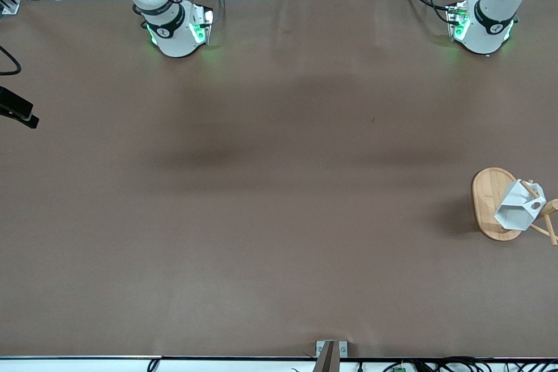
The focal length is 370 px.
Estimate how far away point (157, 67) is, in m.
1.292
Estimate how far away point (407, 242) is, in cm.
105.9
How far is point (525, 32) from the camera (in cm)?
130.8
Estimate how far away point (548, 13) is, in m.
1.339
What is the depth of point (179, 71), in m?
1.284
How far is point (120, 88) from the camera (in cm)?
126.3
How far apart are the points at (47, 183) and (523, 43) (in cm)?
163.0
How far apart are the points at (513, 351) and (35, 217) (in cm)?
140.5
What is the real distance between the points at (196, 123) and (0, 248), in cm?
65.7
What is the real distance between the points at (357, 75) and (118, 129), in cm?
80.9
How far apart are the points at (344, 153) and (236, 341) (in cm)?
61.3
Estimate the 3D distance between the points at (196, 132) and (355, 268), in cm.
66.2
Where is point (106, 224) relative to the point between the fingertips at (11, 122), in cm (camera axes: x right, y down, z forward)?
-7.8, 25.2, 42.0
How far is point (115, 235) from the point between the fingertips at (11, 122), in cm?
49.6
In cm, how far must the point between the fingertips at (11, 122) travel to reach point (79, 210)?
51.1
